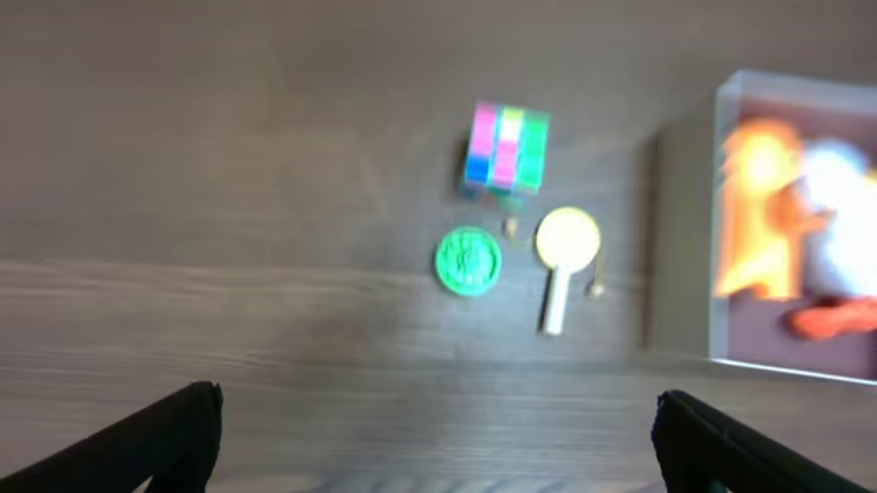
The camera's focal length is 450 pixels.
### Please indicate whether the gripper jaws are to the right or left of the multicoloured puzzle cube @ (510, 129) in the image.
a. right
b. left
b. left

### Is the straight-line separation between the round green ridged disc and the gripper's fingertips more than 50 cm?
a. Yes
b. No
b. No

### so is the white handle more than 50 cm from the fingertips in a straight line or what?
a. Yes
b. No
b. No

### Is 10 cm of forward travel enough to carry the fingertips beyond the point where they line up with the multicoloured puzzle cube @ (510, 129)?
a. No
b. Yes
a. No

